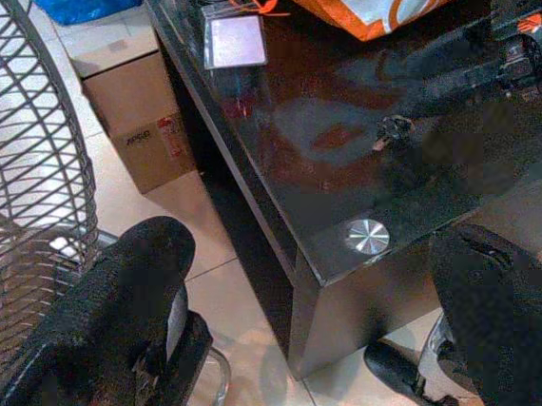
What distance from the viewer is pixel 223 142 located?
0.364 metres

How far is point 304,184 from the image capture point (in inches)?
12.22

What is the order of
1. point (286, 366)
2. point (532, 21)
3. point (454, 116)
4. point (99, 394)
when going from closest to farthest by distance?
point (99, 394), point (532, 21), point (454, 116), point (286, 366)

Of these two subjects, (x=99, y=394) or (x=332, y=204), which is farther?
(x=332, y=204)

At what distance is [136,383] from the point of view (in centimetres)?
7.2

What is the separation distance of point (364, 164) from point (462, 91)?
12.6 centimetres

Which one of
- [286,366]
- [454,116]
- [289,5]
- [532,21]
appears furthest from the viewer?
[286,366]

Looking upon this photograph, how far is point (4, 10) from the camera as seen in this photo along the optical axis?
0.182 m

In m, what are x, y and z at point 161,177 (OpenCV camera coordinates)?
(-0.263, -0.061, 0.922)

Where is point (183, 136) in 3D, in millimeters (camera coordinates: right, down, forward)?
(-200, -150, 876)

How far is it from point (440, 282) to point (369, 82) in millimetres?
305

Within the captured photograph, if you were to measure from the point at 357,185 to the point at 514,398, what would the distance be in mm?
246

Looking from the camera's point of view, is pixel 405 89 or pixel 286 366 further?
pixel 286 366

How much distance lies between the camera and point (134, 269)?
7.5cm

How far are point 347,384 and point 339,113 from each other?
1.799 ft

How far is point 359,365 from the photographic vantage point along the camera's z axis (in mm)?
713

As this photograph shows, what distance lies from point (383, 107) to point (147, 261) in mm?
313

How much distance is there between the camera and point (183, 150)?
2.955ft

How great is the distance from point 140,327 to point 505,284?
0.070 metres

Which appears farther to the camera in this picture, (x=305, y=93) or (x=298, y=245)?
(x=305, y=93)

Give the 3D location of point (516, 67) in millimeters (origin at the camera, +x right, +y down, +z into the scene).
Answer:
(175, -97, 272)

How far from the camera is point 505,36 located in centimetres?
26.5

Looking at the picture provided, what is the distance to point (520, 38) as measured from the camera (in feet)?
0.849
